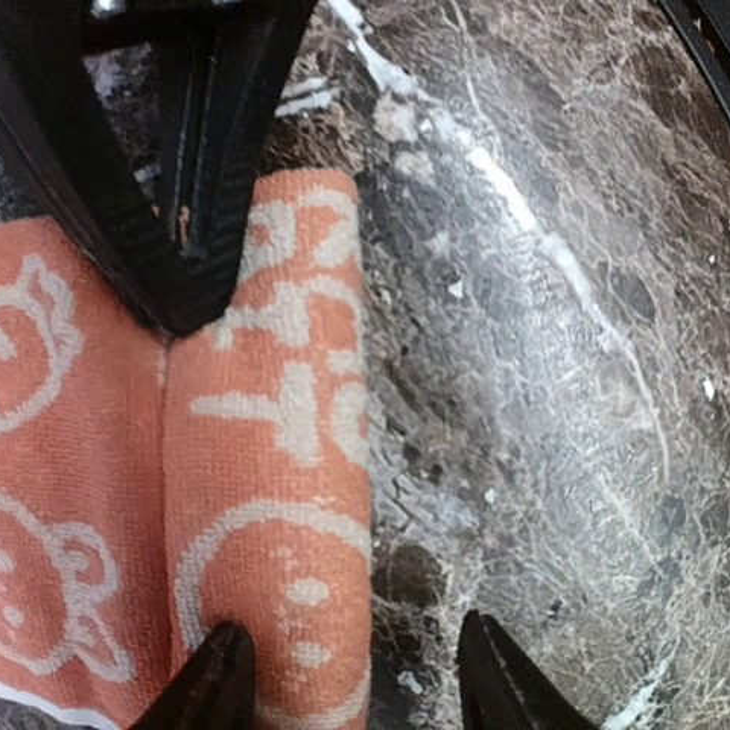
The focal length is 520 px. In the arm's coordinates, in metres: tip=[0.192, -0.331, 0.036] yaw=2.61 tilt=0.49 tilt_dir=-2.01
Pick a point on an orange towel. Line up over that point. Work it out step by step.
Orange towel: pixel (95, 493)
Where the gripper would land: (357, 643)
Error right in the image ~ -0.055 m
Error up in the image ~ 0.029 m
Image right, in the arm's axes = (cos(yaw), sin(yaw)) = (cos(2.61), sin(2.61)) = (-0.862, 0.507)
Image up, in the arm's axes = (-sin(yaw), cos(yaw)) = (-0.507, -0.862)
Move = error right * image right + error up * image up = -0.055 * (-0.862, 0.507) + 0.029 * (-0.507, -0.862) = (0.033, -0.053) m
Goal = tip + move = (0.192, -0.331) + (0.033, -0.053) = (0.225, -0.384) m
Distance to move = sqrt(0.033**2 + (-0.053)**2) = 0.062 m
Lined up to begin with (within 0.02 m)? 0.062 >= 0.02, so no
